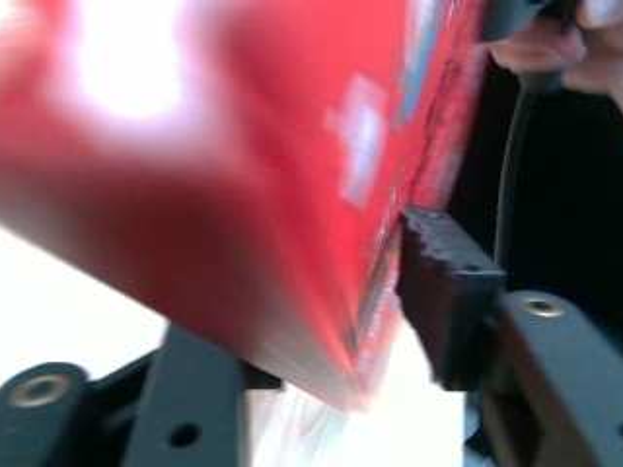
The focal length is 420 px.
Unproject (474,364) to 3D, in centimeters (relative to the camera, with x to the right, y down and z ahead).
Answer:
(3.1, 2.5, 8.0)

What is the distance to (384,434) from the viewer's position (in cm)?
29.8

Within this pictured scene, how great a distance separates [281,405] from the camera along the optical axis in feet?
0.88

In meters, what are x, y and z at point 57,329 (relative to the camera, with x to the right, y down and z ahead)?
(-0.136, 0.052, 0.223)

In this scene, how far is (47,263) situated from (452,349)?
9.67 inches

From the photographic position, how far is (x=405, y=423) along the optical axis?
1.038ft

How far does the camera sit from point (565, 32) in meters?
0.24

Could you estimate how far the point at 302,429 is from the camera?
26.7 centimetres

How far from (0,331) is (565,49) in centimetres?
34.9

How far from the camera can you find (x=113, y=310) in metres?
0.25

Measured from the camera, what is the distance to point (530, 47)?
25.3 cm

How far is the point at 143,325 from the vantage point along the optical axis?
0.827 feet

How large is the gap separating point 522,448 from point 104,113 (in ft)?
0.25

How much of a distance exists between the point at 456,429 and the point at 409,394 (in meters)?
0.05

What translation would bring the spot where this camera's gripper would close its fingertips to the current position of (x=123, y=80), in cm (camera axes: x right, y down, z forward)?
(-2.6, -1.7, -7.1)

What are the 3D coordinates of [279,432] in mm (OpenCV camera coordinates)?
(-20, 121, 256)

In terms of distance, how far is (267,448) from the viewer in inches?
9.69

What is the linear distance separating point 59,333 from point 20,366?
0.02m

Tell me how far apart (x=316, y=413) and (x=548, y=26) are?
0.903 feet
